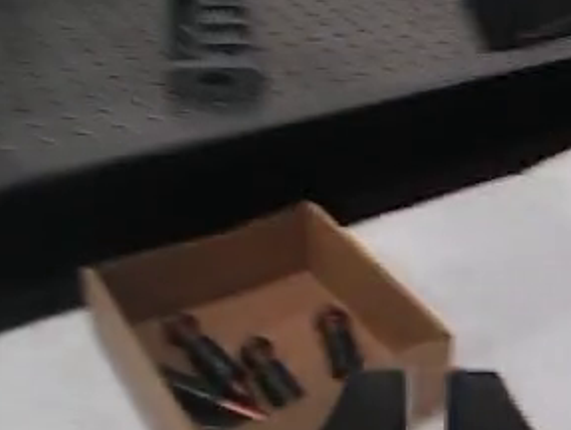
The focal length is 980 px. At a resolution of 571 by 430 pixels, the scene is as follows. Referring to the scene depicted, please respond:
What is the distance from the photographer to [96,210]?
66.4 centimetres

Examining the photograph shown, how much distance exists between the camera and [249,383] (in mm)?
554

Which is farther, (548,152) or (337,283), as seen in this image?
(548,152)

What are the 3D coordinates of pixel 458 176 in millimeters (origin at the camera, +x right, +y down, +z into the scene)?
(137, -31, 771)

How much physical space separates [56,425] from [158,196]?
0.187 m

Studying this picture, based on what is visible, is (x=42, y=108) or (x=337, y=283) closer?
(x=337, y=283)

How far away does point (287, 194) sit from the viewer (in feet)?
2.400

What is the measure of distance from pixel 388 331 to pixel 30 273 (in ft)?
0.791

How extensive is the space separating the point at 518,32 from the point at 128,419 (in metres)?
0.313

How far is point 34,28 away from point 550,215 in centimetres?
43.7

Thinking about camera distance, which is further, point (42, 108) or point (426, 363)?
point (42, 108)

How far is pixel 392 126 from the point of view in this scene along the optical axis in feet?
2.466

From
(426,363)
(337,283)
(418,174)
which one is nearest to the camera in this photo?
(426,363)

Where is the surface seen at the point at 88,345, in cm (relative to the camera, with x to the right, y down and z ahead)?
(-11.2, 7.5, 59.4)

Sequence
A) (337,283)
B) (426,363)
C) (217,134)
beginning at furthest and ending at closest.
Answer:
(217,134), (337,283), (426,363)

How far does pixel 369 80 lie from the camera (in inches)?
29.90

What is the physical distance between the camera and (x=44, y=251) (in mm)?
661

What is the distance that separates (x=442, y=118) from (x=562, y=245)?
0.510ft

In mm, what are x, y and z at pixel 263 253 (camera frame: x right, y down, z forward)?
(-13, 24, 625)

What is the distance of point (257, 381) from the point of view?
553 mm

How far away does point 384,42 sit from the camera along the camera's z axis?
820 millimetres

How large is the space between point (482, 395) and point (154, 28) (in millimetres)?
754

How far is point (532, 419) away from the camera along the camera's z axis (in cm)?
53.7
